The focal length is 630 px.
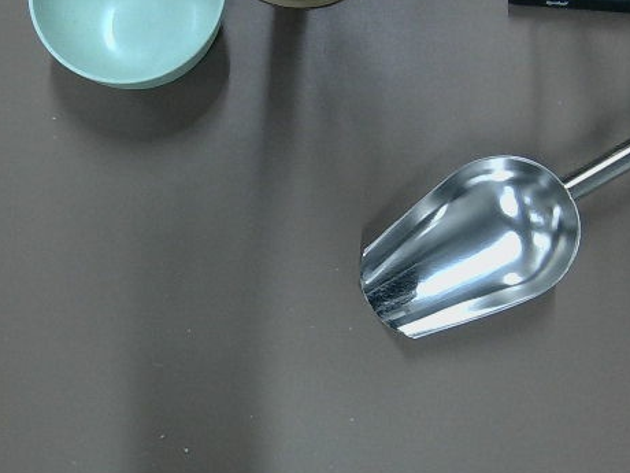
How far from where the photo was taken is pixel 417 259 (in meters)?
0.435

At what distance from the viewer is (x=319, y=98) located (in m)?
0.473

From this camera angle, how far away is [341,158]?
46.7 cm

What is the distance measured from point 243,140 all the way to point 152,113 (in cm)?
7.1

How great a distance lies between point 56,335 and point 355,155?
0.252m

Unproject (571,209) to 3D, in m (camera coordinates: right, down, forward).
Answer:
(0.166, -0.018, 0.414)

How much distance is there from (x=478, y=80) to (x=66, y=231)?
323 millimetres

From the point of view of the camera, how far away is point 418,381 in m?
0.444

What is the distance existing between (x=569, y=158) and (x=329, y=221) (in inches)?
7.07

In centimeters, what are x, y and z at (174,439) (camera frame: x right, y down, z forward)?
(-9.8, 14.2, 43.9)

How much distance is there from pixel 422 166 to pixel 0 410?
350mm

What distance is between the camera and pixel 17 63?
47.8cm

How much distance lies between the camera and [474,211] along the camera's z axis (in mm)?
433

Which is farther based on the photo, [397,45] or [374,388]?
[397,45]

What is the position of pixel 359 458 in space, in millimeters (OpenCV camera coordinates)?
(31, 154, 437)

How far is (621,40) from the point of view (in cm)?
47.8

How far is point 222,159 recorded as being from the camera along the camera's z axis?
46.7 cm

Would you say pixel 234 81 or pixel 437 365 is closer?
pixel 437 365

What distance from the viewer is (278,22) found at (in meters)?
0.481

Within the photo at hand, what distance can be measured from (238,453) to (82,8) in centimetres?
33.9

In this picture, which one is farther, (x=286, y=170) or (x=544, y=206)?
(x=286, y=170)
